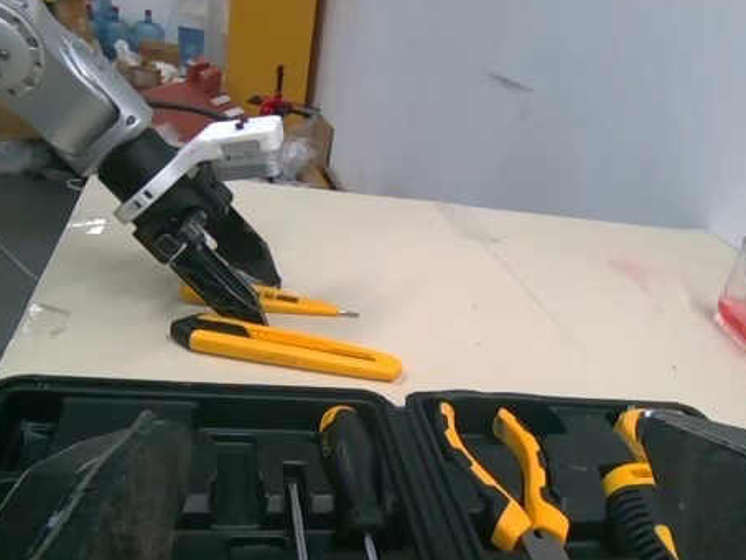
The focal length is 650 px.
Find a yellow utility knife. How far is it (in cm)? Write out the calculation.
Pixel: (208, 333)
Opposite edges: (172, 327), (401, 366)
Size in the image = sqrt((401 - 172)**2 + (366 - 327)**2) = 232 px
Actual size ~ 14.1 cm
Distance = focal length * actual size / size in the image = 650 * 14.1 / 232 = 39.5 cm
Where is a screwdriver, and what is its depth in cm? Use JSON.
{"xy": [348, 452], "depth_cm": 29.5}
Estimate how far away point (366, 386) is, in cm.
39.4
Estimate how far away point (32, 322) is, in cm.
38.7
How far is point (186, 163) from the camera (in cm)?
39.2
